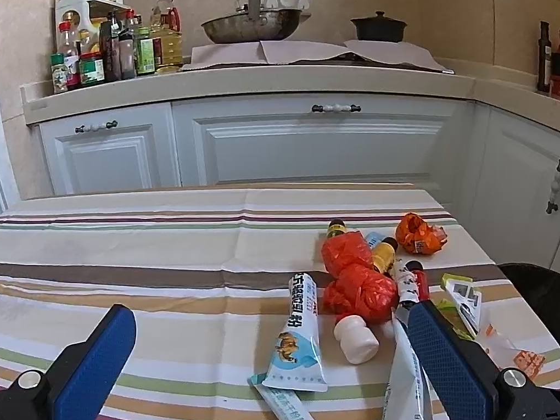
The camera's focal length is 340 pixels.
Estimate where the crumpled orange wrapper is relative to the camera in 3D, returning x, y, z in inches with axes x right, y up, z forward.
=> 6.3, -0.8, 13.4
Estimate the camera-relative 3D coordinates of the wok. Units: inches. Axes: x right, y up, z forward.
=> -1.9, 21.0, 33.1
